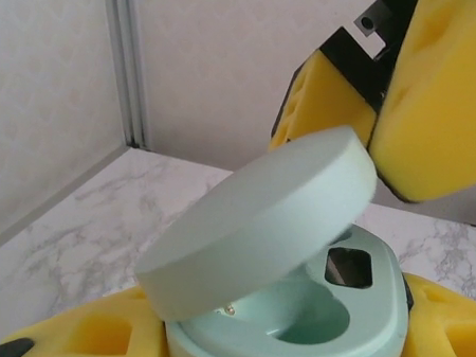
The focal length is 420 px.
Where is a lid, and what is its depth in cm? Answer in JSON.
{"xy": [269, 218], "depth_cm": 6.0}
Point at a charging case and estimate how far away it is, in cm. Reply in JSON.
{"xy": [278, 298], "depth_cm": 7.5}
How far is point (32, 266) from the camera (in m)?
0.521
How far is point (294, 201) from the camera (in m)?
0.062
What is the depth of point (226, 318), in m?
0.065
